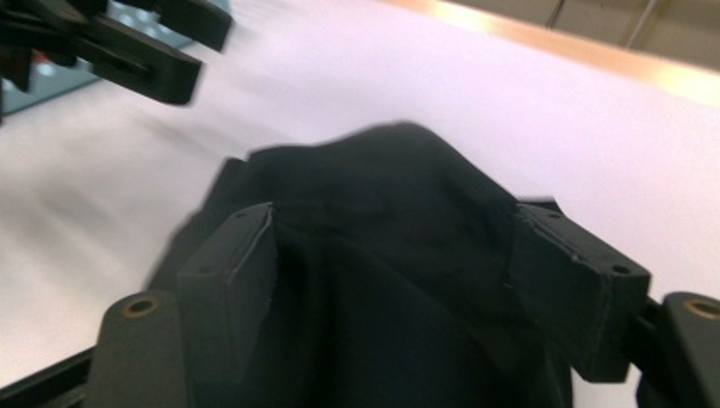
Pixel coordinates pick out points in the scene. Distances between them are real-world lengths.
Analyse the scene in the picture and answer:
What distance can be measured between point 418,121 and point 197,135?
0.167 m

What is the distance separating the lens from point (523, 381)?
0.514 feet

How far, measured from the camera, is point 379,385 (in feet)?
0.512

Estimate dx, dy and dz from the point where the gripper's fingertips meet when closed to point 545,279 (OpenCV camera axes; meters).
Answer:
(0.033, 0.011, -0.030)

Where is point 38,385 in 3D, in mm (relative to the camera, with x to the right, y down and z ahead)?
(-51, 29, 58)

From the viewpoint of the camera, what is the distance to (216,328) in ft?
0.220

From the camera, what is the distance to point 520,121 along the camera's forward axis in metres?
0.280

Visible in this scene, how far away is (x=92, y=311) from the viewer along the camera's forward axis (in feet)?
0.607

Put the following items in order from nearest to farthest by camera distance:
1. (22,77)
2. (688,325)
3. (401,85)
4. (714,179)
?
(688,325) → (22,77) → (714,179) → (401,85)

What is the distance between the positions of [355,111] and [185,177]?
0.442 ft

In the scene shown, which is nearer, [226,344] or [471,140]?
[226,344]

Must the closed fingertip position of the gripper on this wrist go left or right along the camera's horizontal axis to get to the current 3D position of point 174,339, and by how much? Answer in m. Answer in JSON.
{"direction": "left", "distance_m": 0.038}

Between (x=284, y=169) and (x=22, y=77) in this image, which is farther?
(x=284, y=169)

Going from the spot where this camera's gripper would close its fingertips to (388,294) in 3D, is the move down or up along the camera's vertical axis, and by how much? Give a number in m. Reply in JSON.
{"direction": "down", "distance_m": 0.038}

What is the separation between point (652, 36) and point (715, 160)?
1253 mm

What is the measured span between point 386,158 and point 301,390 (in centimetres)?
15.2

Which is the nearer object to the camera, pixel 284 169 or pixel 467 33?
pixel 284 169

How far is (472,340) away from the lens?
16.9cm

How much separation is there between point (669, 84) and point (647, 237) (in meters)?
0.218

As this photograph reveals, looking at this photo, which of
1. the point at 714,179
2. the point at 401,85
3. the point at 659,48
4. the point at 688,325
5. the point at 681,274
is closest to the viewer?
the point at 688,325

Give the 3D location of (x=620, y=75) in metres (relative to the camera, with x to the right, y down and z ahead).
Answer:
(0.228, -0.112, 0.320)

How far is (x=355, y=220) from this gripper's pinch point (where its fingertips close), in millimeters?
105

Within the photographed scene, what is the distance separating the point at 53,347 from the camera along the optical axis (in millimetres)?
174

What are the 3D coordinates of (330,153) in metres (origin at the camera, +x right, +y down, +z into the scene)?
(-0.020, -0.034, 0.256)

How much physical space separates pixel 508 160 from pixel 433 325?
5.34 inches

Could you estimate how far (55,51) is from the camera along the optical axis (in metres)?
0.137

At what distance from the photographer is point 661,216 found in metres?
0.216
